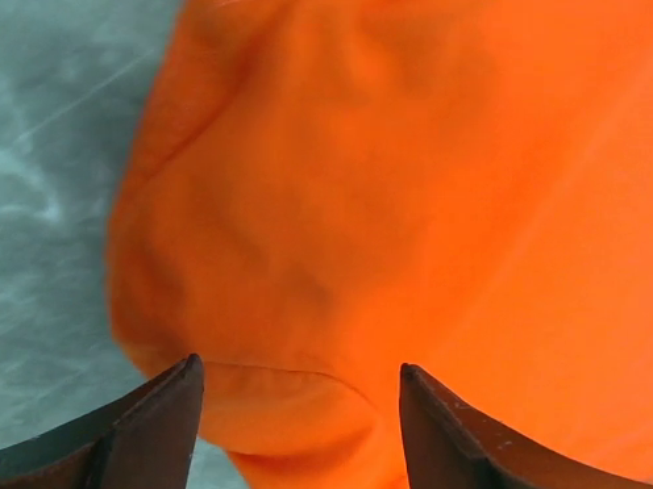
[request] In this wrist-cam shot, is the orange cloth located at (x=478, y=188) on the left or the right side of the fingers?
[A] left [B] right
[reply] [B] right
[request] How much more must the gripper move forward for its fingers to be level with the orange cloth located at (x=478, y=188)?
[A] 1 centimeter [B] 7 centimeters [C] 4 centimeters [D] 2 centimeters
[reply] [B] 7 centimeters
